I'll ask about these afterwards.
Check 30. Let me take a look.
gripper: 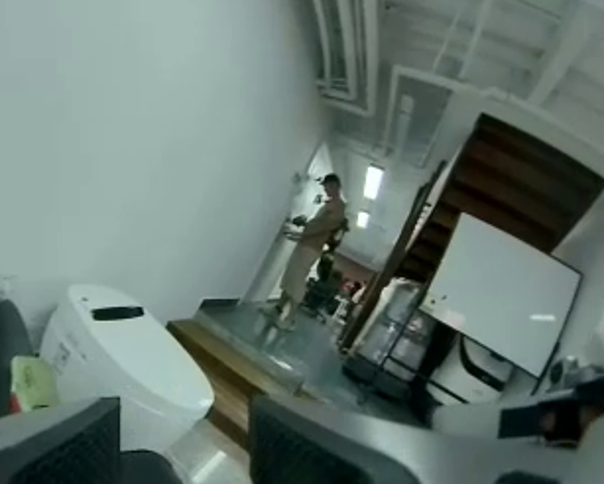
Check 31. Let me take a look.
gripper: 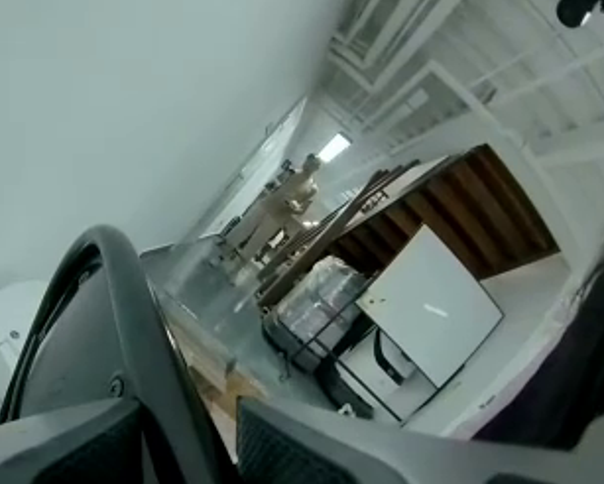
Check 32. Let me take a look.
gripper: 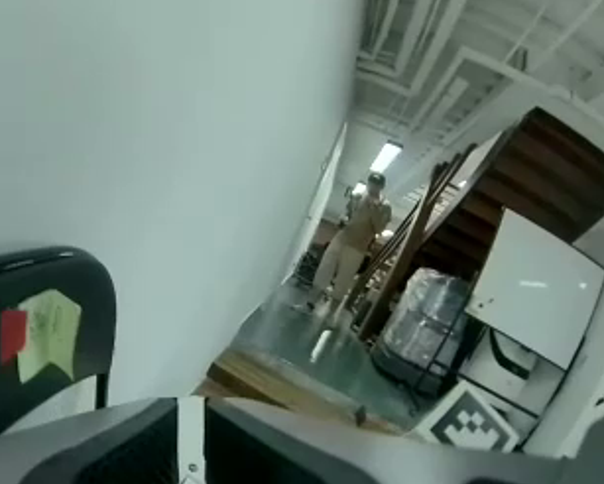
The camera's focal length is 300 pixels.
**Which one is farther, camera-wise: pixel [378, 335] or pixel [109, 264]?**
pixel [378, 335]

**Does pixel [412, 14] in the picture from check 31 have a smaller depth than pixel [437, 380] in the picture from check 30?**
yes

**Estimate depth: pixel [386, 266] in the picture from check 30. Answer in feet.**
13.5 ft

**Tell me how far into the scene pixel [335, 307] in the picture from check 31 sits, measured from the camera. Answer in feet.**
9.9 ft

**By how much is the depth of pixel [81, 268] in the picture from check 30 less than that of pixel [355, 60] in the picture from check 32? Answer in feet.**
3.8 ft

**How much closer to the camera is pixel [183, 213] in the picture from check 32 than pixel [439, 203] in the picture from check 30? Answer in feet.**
8.8 ft

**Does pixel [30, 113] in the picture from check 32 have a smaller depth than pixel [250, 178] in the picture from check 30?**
yes

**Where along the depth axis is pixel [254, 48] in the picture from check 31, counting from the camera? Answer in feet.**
3.8 ft

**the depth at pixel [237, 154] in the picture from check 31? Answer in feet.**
7.7 ft

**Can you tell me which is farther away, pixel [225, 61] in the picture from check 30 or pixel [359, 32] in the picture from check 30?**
pixel [359, 32] in the picture from check 30

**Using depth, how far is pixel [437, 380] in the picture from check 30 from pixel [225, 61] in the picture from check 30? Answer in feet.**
10.4 ft

